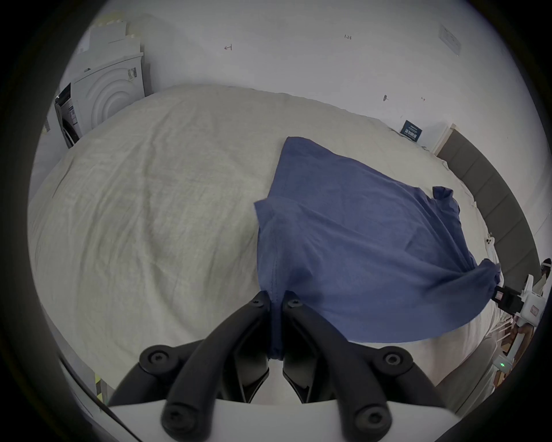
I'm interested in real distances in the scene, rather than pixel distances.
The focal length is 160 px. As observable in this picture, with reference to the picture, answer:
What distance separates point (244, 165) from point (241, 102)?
397 millimetres

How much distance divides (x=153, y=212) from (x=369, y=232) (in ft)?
0.958

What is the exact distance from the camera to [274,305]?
0.093 m

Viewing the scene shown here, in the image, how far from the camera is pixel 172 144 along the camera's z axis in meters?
0.267

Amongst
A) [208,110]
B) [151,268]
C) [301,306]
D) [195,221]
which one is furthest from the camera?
[208,110]

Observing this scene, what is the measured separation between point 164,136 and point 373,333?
1.656ft

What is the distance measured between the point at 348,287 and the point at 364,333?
5.5cm

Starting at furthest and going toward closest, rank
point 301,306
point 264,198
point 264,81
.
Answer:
point 264,81
point 264,198
point 301,306

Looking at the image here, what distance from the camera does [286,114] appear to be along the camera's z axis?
1.410 feet

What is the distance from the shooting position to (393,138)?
0.582 meters

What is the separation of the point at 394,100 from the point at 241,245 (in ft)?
3.956

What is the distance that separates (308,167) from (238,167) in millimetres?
114

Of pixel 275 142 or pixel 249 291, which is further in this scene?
pixel 275 142

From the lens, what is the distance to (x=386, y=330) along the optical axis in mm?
127

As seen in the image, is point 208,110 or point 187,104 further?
point 187,104

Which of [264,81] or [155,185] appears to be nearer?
[155,185]

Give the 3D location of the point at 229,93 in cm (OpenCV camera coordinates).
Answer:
(-20.4, -55.7, 55.1)

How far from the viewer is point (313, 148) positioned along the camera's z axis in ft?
0.950

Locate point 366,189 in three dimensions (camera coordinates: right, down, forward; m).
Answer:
(0.150, -0.053, 0.241)

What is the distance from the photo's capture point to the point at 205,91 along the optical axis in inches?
22.39

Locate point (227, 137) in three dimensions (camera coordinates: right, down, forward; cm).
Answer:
(-10.1, -17.2, 29.9)

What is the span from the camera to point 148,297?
12.4cm

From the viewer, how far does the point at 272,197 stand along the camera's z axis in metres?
0.221
